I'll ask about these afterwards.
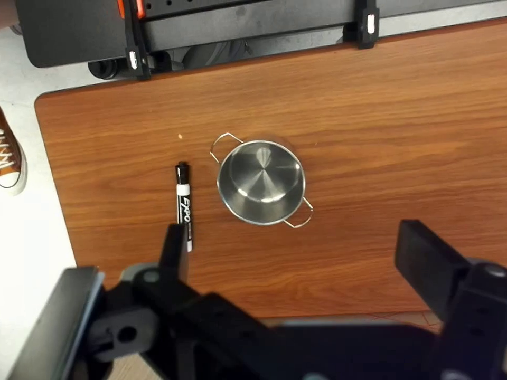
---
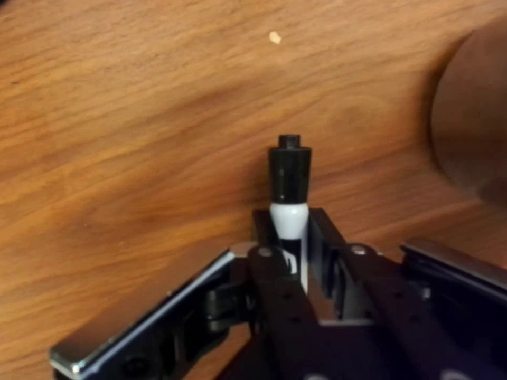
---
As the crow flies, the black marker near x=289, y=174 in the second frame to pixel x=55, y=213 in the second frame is 0.11 m.
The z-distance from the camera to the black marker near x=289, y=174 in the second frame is 0.15 m.
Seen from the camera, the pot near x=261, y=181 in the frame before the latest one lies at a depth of 0.48 m.
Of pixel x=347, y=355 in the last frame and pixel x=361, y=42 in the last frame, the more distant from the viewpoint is pixel x=361, y=42 in the last frame.
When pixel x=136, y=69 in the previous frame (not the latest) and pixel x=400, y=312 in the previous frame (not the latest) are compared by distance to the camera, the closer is pixel x=136, y=69 in the previous frame (not the latest).
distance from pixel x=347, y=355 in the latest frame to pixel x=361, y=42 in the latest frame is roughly 0.14 m
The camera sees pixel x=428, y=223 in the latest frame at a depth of 0.19 m.
